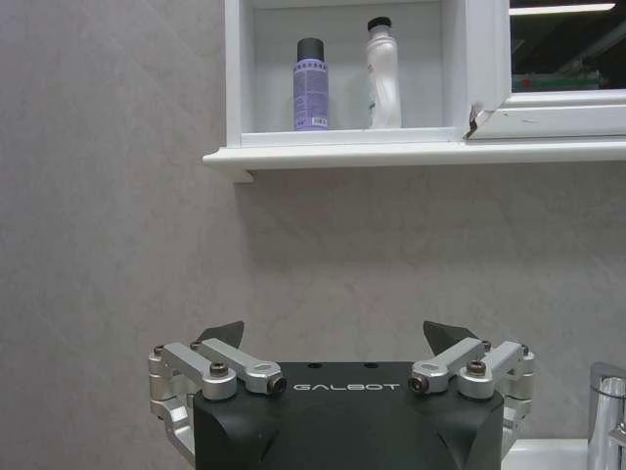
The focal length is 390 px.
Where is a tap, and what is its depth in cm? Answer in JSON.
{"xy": [607, 400], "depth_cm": 43.7}
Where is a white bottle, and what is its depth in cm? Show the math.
Location: (385, 113)
Opposite edges: (368, 73), (397, 72)
Size in the image = √((397 - 368)² + (73 - 72)²) = 29 px
Real size ≈ 3.5 cm
Distance from the camera = focal length · real size / size in the image = 390 · 3.5 / 29 = 47.1 cm
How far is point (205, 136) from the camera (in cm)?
55.8
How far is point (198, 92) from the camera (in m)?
0.559
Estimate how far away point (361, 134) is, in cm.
44.2
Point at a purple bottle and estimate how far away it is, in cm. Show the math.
Location: (311, 69)
Opposite edges: (311, 38), (311, 129)
Size in the image = 129 - 38 = 91 px
Real size ≈ 11.5 cm
Distance from the camera = focal length · real size / size in the image = 390 · 11.5 / 91 = 49.3 cm
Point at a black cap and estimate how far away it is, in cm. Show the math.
Location: (309, 46)
Opposite edges: (297, 49), (323, 49)
Size in the image = 323 - 297 = 26 px
Real size ≈ 3.2 cm
Distance from the camera = focal length · real size / size in the image = 390 · 3.2 / 26 = 48.0 cm
